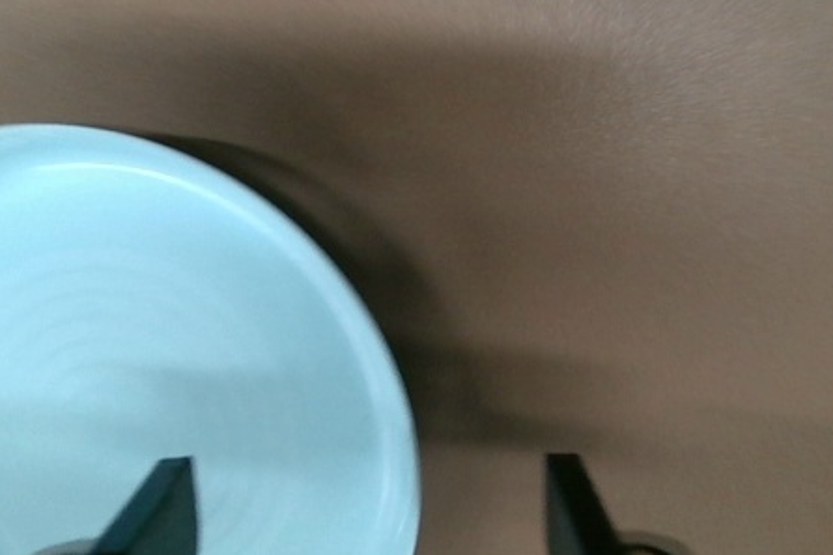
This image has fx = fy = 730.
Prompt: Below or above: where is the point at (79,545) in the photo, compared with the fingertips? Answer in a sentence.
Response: The point at (79,545) appears below the fingertips in the photo.

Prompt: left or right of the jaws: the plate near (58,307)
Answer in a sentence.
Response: Relative to my fingers, the plate near (58,307) is on my left.

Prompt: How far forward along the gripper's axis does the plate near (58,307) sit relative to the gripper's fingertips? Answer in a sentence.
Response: The along-axis distance from the fingertips to the plate near (58,307) works out to 4.5 cm.

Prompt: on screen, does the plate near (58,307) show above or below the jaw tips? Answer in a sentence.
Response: In the 2D image, the plate near (58,307) is above the jaw tips.

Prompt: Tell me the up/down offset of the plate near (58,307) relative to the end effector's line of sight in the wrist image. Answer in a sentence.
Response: To line the gripper up with the plate near (58,307) in its own frame, it must move 2.9 cm up.

